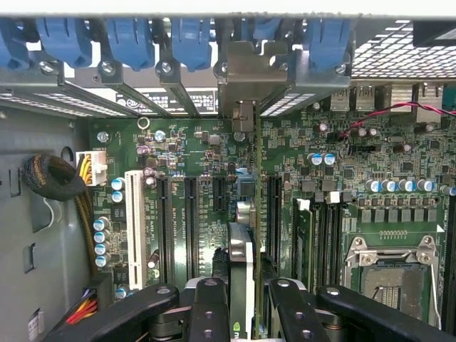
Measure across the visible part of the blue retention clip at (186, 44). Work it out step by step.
Physical span ≈ 1.1 cm
Edges: (172, 44), (209, 44)
Span in the image = 209 − 172 = 37 px
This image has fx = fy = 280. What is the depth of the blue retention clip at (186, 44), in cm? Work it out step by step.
Distance from the camera = focal length × physical span ÷ span in the image = 280 × 1.1 ÷ 37 = 8.3 cm
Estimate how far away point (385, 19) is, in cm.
6.0
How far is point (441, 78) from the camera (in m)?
0.17
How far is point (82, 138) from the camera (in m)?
0.20
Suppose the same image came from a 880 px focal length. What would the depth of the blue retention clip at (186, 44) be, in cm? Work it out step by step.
Distance from the camera = focal length × physical span ÷ span in the image = 880 × 1.1 ÷ 37 = 26.2 cm
